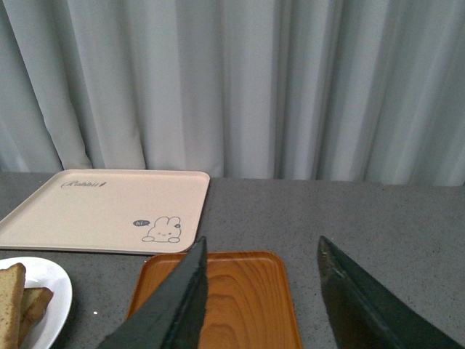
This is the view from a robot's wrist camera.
Question: How far off are the gripper fingertips from the plate at 44,273 (millimeters)?
Answer: Roughly 435 mm

